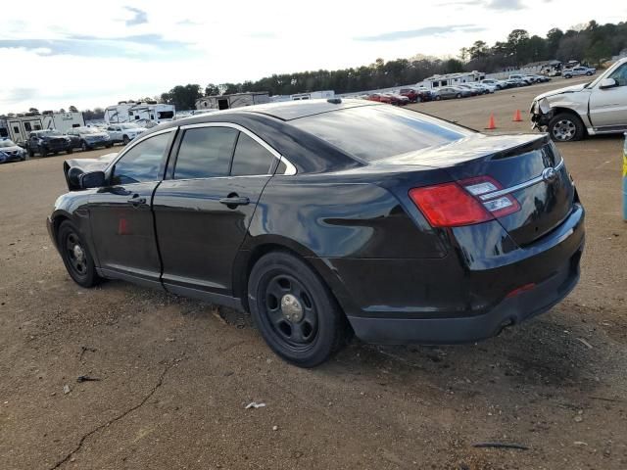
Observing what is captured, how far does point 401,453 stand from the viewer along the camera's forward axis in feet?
8.57

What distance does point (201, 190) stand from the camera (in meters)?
3.81

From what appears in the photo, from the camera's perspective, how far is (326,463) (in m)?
2.61

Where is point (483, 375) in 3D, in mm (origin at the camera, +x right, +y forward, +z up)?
(1005, 3203, -832)

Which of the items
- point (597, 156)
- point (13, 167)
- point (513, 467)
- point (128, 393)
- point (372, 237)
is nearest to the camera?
point (513, 467)

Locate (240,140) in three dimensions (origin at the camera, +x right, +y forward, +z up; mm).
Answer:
(-502, 3727, 651)

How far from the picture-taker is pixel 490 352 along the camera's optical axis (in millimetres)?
3463

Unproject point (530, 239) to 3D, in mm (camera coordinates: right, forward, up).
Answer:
(1158, 2891, -24)

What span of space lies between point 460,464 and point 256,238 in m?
1.72

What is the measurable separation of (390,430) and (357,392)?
41 centimetres

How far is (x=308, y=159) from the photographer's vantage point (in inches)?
131

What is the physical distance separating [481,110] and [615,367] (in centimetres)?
2957

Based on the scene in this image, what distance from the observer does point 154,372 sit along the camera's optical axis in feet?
12.1

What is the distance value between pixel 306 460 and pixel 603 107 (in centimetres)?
1097

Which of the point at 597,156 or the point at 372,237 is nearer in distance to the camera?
the point at 372,237

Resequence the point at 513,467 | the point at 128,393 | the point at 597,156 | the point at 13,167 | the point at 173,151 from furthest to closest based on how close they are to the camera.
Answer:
the point at 13,167 > the point at 597,156 > the point at 173,151 > the point at 128,393 > the point at 513,467

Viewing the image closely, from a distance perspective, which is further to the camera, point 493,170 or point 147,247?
point 147,247

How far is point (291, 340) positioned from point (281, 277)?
17.2 inches

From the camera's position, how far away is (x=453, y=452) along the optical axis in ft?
8.48

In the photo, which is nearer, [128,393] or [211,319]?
[128,393]

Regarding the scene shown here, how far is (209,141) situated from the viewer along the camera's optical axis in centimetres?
396

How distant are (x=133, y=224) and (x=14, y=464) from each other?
2.04 m

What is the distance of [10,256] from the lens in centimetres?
736
